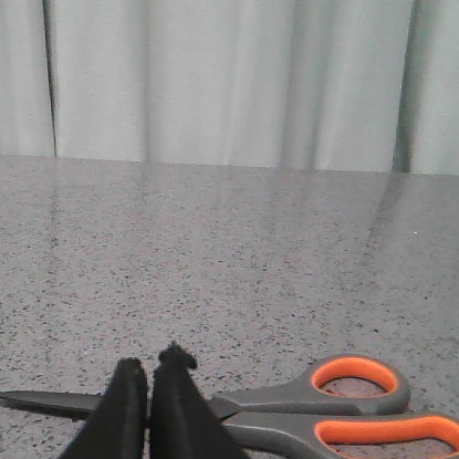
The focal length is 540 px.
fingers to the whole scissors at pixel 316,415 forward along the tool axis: 3.7 in
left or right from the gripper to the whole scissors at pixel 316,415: right
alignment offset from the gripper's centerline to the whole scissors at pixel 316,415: 2.8 in to the right, 3.1 in down
